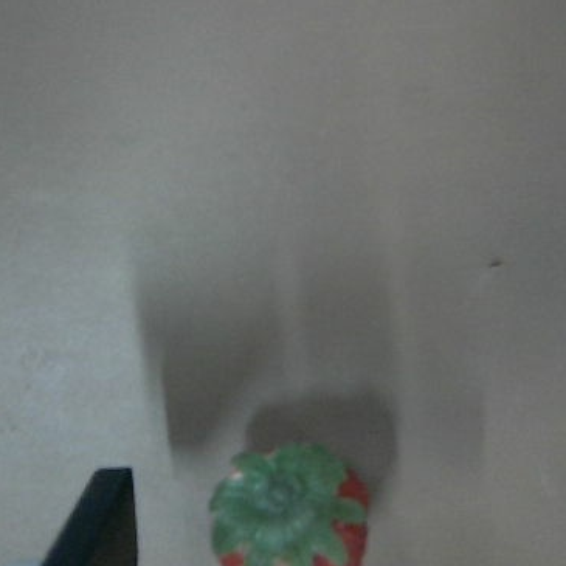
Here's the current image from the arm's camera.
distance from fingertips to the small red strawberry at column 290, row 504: 2.3 cm
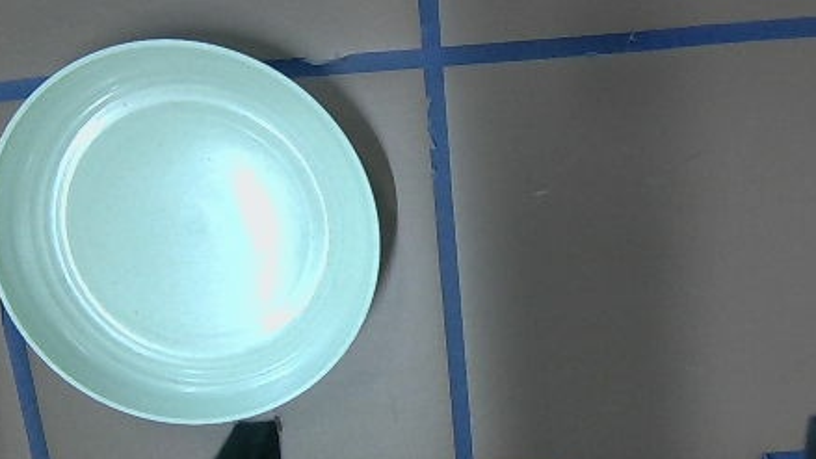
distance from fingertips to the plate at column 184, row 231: 33.5 cm
